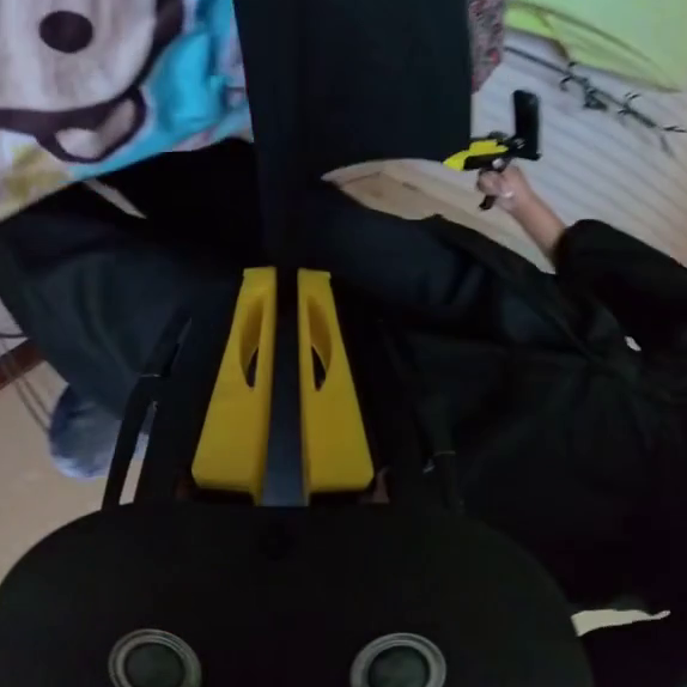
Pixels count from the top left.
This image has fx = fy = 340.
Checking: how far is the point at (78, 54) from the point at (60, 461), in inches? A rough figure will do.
Approximately 23 inches
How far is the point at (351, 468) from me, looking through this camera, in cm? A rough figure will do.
Approximately 7 centimetres
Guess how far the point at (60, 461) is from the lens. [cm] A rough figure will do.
Approximately 42 centimetres
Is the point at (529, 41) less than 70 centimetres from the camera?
No
